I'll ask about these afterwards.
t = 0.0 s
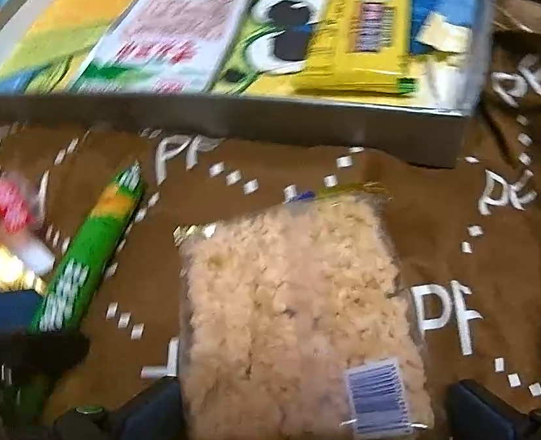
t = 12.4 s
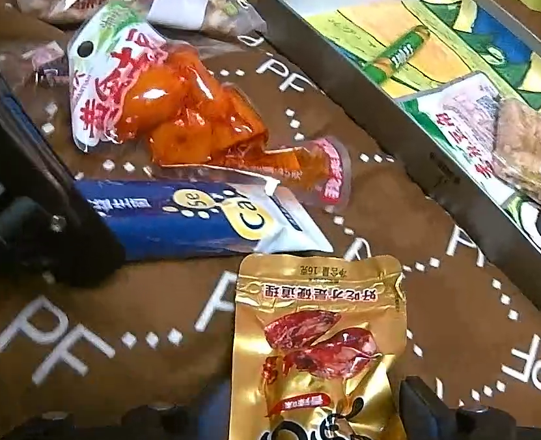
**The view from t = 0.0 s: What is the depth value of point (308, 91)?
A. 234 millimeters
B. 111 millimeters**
A

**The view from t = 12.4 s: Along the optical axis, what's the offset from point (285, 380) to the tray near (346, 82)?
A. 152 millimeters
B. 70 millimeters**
A

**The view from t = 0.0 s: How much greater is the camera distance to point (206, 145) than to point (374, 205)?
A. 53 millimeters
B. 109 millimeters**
A

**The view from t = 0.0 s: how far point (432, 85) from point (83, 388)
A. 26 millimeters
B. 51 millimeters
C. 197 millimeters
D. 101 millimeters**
C

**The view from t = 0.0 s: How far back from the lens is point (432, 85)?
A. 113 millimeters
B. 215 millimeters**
B

